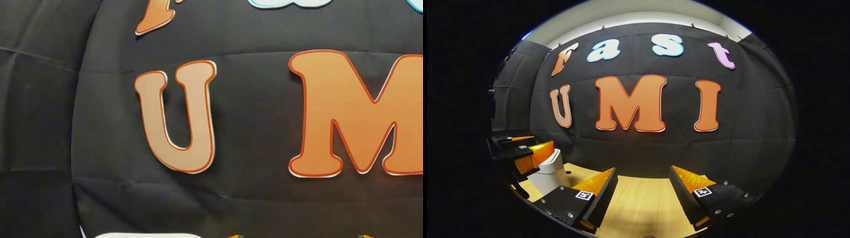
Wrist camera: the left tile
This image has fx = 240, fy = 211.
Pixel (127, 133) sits 785 mm from the camera.
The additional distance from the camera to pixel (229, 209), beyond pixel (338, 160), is 148 mm.
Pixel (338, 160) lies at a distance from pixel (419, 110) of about 256 mm.
